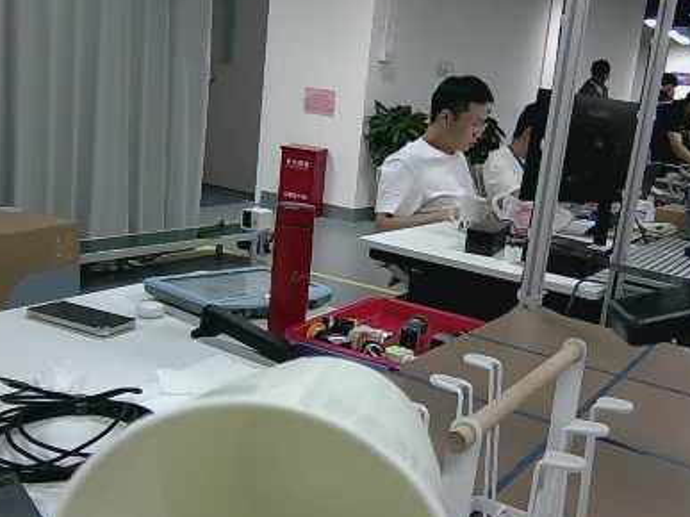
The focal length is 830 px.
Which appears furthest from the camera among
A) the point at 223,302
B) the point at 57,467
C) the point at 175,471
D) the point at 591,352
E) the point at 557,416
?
the point at 223,302

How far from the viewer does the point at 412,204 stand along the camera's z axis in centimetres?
281.4

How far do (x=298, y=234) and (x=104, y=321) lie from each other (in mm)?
343

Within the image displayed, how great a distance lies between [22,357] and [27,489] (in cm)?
38.4

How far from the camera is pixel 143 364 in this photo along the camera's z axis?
3.979 ft

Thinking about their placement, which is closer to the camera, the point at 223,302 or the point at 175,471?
the point at 175,471

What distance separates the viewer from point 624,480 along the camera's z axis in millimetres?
817

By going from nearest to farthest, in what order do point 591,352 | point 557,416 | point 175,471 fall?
point 175,471 < point 557,416 < point 591,352

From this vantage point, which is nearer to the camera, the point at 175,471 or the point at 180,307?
the point at 175,471

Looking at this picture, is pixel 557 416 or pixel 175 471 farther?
pixel 557 416

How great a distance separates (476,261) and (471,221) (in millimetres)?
307

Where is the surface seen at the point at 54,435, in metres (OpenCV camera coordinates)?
(-0.330, 0.202, 0.960)

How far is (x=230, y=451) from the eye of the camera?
216 mm

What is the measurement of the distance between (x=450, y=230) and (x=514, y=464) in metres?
1.697

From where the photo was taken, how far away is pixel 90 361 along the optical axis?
1.201m

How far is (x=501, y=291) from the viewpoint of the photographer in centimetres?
204.6

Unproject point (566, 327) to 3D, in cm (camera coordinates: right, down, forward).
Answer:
(36.3, 11.3, 133.4)

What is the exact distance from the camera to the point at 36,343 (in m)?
1.255

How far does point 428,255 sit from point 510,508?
146.7 centimetres

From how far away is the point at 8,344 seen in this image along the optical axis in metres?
1.237

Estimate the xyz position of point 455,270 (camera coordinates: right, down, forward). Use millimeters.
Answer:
(289, 30, 2147)

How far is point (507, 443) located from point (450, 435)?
0.438 m

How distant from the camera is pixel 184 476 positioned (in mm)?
207
